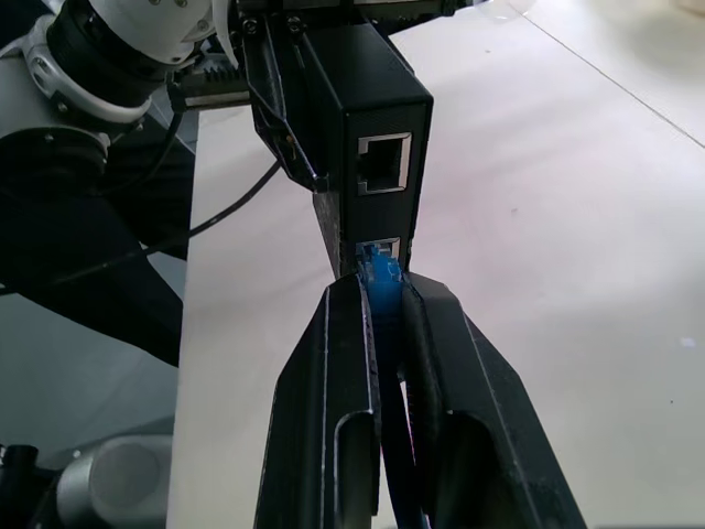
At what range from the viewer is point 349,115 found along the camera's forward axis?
0.081 m

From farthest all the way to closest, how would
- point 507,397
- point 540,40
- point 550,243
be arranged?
point 540,40
point 550,243
point 507,397

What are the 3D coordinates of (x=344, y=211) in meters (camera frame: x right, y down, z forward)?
(0.000, -0.011, 0.094)

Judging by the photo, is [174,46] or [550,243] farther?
[550,243]

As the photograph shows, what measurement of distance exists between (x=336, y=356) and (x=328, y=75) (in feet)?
0.191

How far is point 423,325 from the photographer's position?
0.072 m

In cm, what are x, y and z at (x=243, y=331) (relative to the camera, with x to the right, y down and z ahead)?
(-6.9, 4.5, 29.3)

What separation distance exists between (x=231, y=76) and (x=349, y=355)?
0.113 meters

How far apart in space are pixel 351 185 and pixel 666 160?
11.70 inches

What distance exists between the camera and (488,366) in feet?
0.213

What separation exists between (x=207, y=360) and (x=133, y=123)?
152mm

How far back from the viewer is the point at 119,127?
0.228 meters

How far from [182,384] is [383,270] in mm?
236

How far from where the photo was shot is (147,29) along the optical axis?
186 millimetres

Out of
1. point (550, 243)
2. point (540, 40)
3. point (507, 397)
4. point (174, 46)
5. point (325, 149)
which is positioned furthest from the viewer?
point (540, 40)

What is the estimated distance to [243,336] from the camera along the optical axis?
0.290m

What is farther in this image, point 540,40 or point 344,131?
point 540,40

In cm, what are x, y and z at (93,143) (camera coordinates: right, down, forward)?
(-13.2, -6.3, 22.5)

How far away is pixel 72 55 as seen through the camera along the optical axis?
0.641 feet

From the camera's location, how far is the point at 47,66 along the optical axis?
0.197 m

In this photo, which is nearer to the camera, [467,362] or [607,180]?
[467,362]

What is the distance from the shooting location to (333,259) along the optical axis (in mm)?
113
